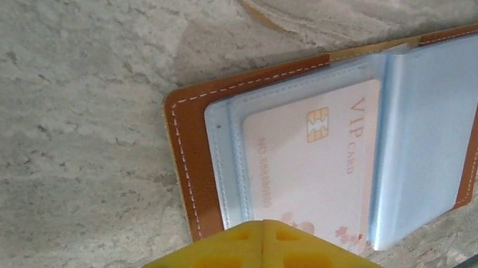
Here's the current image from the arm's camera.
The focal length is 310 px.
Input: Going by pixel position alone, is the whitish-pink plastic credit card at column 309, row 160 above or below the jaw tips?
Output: above
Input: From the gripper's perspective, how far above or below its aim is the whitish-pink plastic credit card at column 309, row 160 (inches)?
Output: up by 0.5 inches
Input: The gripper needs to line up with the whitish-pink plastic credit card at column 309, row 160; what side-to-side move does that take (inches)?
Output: right by 0.6 inches
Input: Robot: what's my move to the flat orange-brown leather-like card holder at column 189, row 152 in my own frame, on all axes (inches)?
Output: left by 0.8 inches, up by 0.9 inches, forward by 0.4 inches
